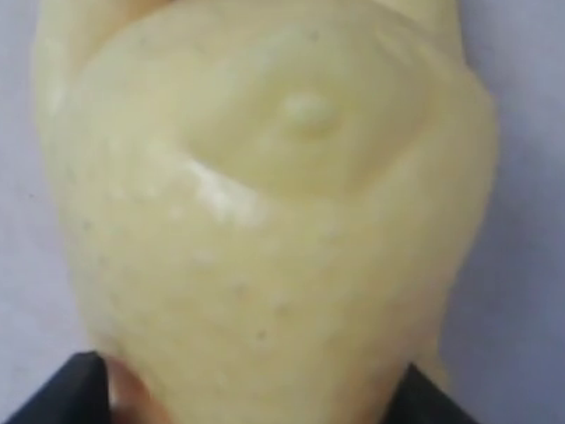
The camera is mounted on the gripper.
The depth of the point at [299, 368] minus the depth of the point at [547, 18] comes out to -66 millimeters.
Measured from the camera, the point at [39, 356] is 149 millimeters away.
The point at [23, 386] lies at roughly 149 millimeters from the camera.
